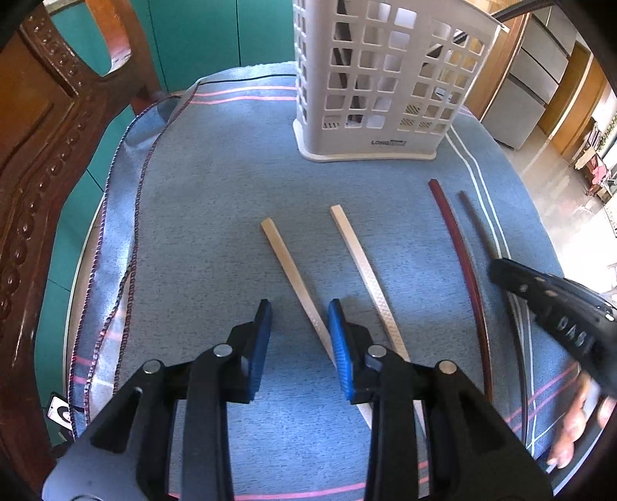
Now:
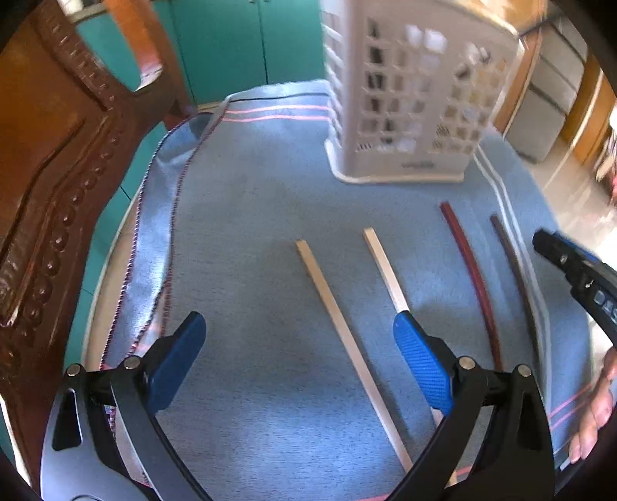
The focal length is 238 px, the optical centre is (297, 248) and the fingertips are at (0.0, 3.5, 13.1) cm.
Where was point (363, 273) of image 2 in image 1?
[331, 251]
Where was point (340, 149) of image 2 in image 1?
[306, 126]
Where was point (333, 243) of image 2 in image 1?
[300, 221]
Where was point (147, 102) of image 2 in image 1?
[115, 87]
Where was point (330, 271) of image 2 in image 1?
[297, 249]
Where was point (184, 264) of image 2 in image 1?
[149, 248]
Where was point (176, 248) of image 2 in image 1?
[141, 231]
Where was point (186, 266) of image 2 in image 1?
[150, 249]
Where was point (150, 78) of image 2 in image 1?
[119, 63]
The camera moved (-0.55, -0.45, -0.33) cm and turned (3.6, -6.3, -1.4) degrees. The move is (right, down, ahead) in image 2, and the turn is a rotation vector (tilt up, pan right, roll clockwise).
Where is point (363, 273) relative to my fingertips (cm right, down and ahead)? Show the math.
Same point in image 1: (331, 251)
Lens distortion: small
With the camera's turn undone = (331, 251) rotated by (-3.6, 6.3, 1.4) degrees = (358, 267)
Parallax in y = 267 − 273 = -6 px, too small to triangulate
Depth by eye ≈ 14.4 cm
Right of the camera = (x − centre x) × depth ÷ focal length = (363 − 297) × 14.4 ÷ 238 = 4.0 cm
Down from the camera = (y − centre y) × depth ÷ focal length = (273 − 248) × 14.4 ÷ 238 = 1.5 cm
Offset = (right, down, depth) − fingertips = (4.0, 1.5, 14.4) − (0.0, 3.5, 13.1) = (4.0, -2.0, 1.3) cm
Between the fingers? no
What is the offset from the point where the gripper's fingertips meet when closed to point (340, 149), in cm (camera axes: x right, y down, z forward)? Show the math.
Same point in image 1: (306, 126)
Lens distortion: small
With the camera's turn undone = (306, 126) rotated by (-3.6, 6.3, 1.4) degrees = (335, 144)
Parallax in x = 335 − 340 = -5 px, too small to triangulate
Depth by eye ≈ 16.6 cm
Right of the camera ≈ 3.2 cm
Down from the camera ≈ -7.4 cm
Offset = (right, down, depth) − fingertips = (3.2, -7.4, 16.6) − (0.0, 3.5, 13.1) = (3.2, -10.9, 3.5) cm
Between the fingers? no
